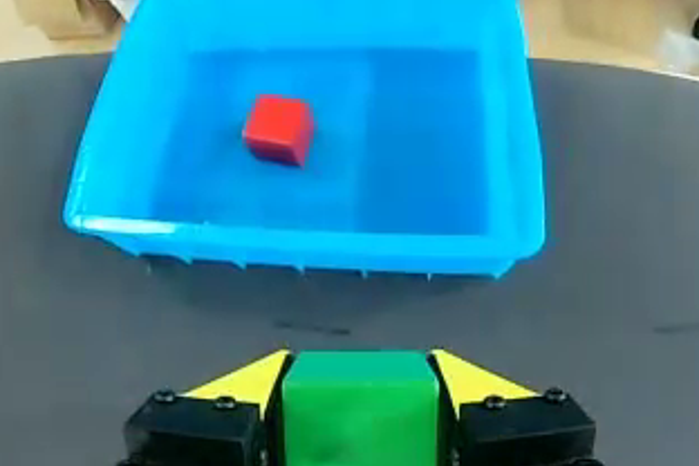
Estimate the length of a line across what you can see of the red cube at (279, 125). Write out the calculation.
Real span ≈ 3.5 cm
Edge pixels: (272, 159), (285, 98)
Span in pixels = √((285 − 272)² + (159 − 98)²) = 62 px
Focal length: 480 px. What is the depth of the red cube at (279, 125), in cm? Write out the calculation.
Distance from the camera = focal length × real span ÷ span in pixels = 480 × 3.5 ÷ 62 = 27.1 cm
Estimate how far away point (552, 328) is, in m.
0.233
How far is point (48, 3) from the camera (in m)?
1.143
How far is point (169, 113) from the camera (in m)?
0.290
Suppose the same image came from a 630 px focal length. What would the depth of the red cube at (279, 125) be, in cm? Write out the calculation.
Distance from the camera = focal length × real span ÷ span in pixels = 630 × 3.5 ÷ 62 = 35.6 cm
